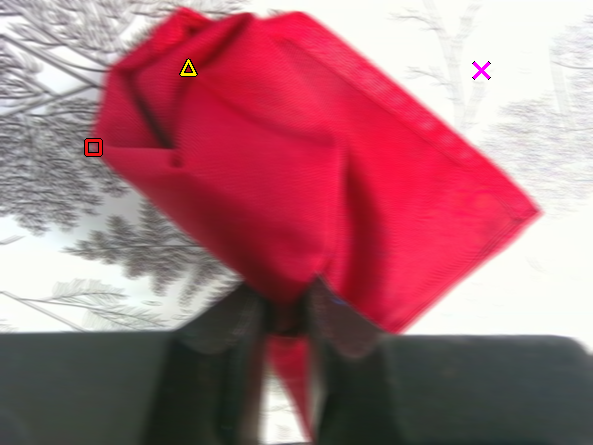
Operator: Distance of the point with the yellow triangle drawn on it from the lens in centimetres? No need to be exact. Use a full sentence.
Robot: The range from the camera to the point with the yellow triangle drawn on it is 9 cm.
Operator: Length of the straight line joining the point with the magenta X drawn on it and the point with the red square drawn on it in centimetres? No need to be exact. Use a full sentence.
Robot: A string stretched from the point with the magenta X drawn on it to the point with the red square drawn on it would measure 13 cm.
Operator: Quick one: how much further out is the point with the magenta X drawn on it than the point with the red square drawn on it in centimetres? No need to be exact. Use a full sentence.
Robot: Along the optical axis, the point with the magenta X drawn on it is offset behind the point with the red square drawn on it by 3 cm.
